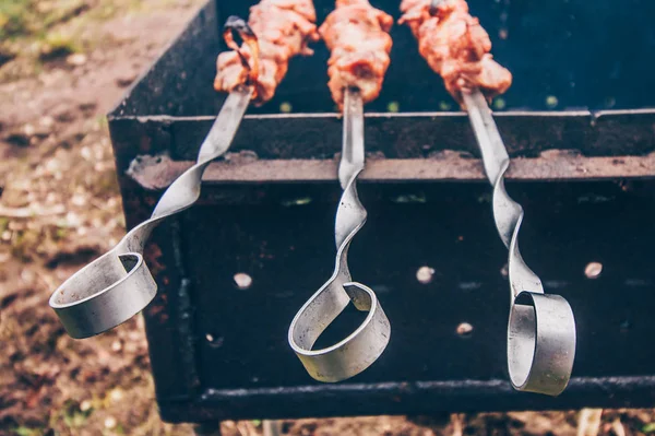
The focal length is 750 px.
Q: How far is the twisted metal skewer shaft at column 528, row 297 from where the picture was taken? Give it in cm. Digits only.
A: 32.7
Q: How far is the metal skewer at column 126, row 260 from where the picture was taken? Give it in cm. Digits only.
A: 33.2
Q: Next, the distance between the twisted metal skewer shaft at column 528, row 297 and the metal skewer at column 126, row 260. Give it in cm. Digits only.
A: 17.8
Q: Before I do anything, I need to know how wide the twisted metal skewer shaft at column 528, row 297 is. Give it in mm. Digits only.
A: 11
